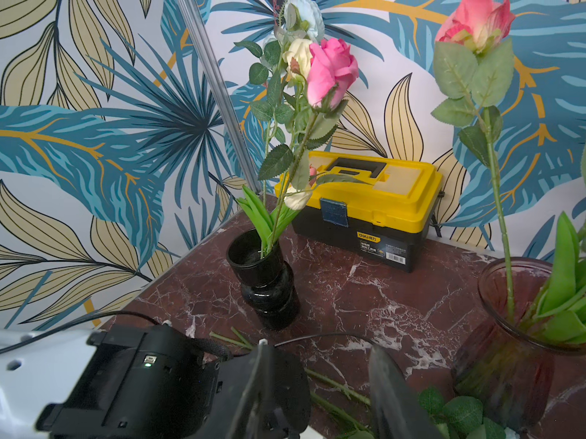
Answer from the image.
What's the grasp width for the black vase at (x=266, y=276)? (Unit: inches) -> 3.9 in
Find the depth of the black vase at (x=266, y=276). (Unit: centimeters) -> 42.1 cm
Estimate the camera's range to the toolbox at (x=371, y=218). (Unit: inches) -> 19.3 in
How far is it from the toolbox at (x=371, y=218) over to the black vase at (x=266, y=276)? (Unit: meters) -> 0.226 m
